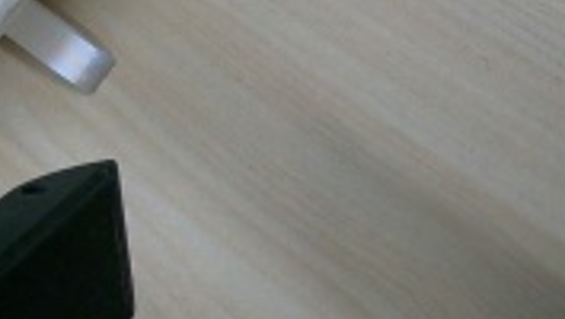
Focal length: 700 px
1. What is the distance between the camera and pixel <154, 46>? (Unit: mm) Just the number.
176
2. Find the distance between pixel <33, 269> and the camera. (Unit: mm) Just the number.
75
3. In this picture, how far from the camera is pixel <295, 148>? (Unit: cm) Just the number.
16.0
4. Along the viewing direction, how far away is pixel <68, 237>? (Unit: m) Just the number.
0.082
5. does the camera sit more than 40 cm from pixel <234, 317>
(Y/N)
N
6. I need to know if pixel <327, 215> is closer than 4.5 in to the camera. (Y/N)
N
